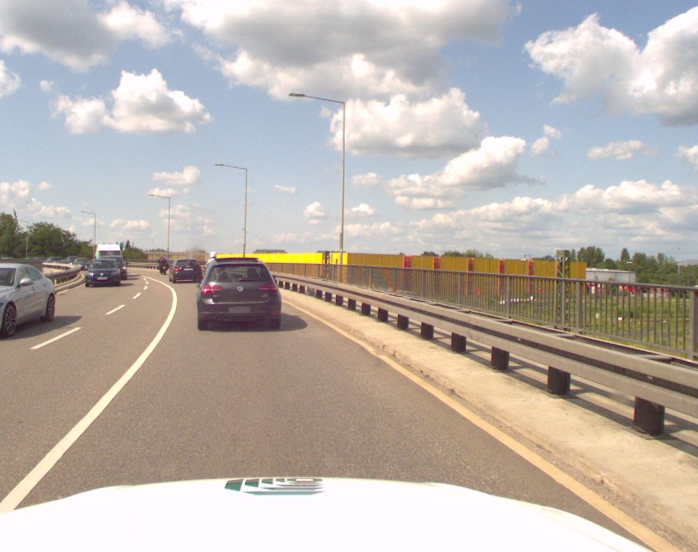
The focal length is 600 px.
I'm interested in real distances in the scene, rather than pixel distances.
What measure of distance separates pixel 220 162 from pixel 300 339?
38.1 metres

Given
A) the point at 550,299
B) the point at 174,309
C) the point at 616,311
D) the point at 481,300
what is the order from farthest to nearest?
1. the point at 174,309
2. the point at 481,300
3. the point at 550,299
4. the point at 616,311

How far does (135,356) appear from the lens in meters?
8.75

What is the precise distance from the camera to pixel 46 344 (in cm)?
986

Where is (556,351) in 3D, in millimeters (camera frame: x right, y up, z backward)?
(1873, -680, -5934)

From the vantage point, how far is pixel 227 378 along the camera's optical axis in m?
7.18

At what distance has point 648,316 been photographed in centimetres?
931

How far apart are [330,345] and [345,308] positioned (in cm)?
544

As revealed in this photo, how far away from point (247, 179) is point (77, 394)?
42208 mm

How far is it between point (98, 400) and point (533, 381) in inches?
186

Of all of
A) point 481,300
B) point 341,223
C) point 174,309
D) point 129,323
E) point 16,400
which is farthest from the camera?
point 341,223

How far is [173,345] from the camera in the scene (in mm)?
9813

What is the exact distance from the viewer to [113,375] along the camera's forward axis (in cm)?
723

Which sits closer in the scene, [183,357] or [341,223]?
[183,357]

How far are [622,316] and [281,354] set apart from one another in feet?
17.2

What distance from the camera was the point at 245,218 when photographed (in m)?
47.1

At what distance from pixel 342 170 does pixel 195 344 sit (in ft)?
61.6

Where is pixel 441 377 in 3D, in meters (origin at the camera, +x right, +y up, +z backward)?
(1.02, -1.16, -7.28)

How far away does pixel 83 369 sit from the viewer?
25.2 feet

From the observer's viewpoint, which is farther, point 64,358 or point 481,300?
point 481,300

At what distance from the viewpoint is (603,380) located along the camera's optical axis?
5.18 m

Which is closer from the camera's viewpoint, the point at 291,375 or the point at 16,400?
the point at 16,400

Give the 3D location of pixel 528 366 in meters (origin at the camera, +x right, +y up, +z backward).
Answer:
(2.15, -1.10, -7.85)
